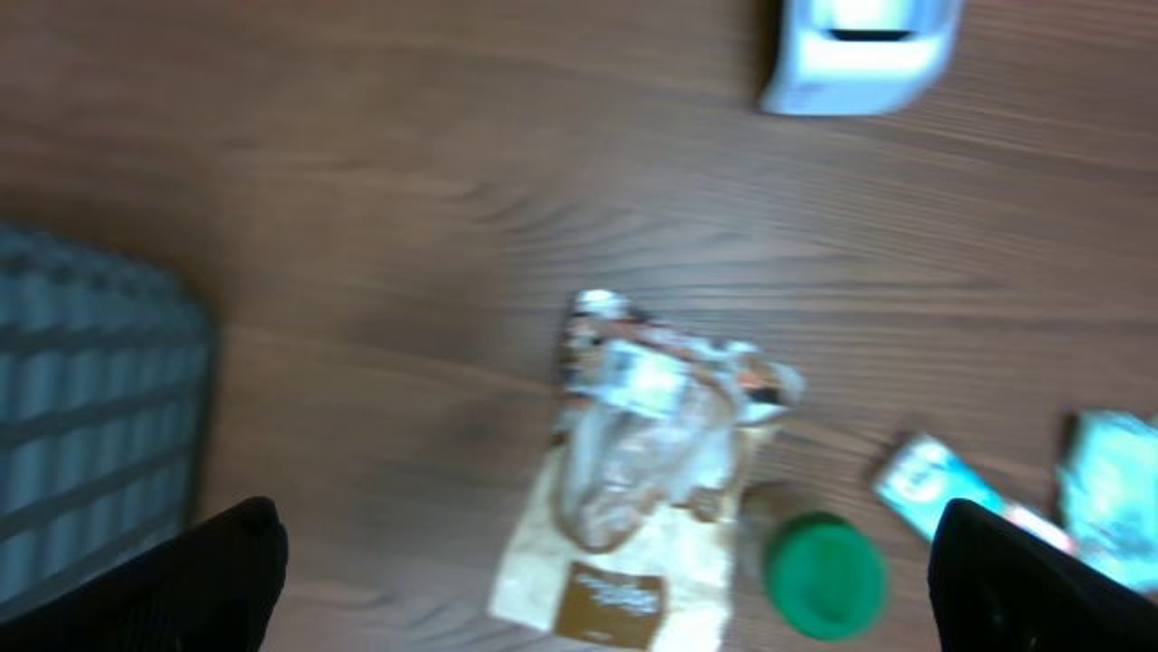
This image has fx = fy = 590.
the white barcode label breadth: 5.1 centimetres.
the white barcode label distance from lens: 36.8 centimetres.
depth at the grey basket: 26.3 centimetres.
